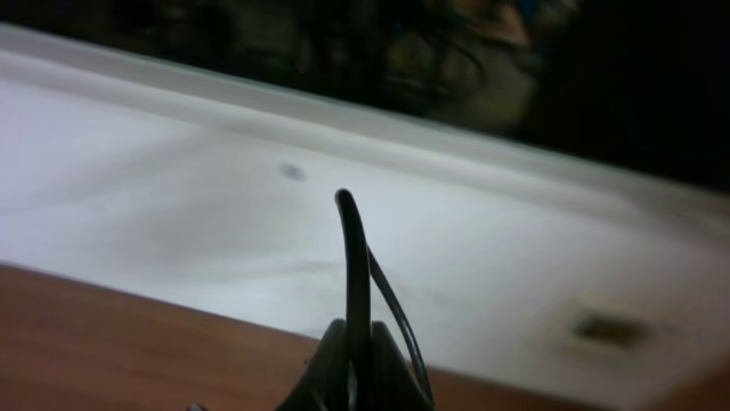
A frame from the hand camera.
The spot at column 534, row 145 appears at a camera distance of 0.388 meters.
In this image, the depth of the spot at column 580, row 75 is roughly 0.339 meters.
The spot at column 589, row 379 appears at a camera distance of 0.562 meters.
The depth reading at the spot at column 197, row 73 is 0.367 meters.
